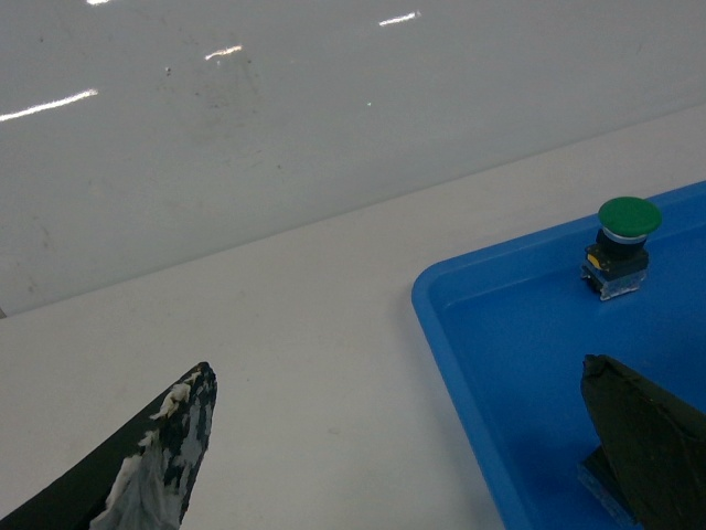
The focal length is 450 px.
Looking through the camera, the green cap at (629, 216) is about 0.304 metres away.
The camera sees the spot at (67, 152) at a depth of 0.443 metres.
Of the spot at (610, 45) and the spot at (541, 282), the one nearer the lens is the spot at (541, 282).
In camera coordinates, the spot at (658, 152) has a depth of 0.466 metres.
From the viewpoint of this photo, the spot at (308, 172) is 0.492 metres away.
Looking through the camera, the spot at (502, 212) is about 0.448 metres away.
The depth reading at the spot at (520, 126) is 0.507 metres.
